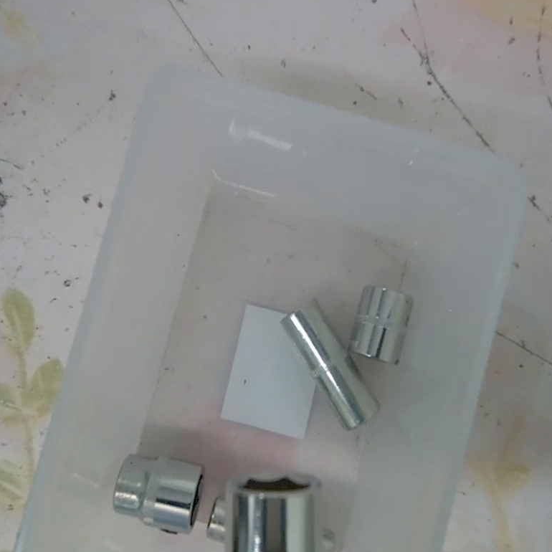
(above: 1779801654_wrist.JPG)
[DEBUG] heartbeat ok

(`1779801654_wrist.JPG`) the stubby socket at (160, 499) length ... 31 mm
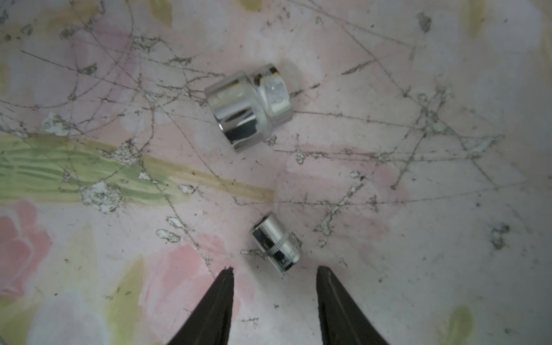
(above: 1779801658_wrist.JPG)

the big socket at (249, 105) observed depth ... 81 mm
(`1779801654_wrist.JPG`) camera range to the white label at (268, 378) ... 199 mm
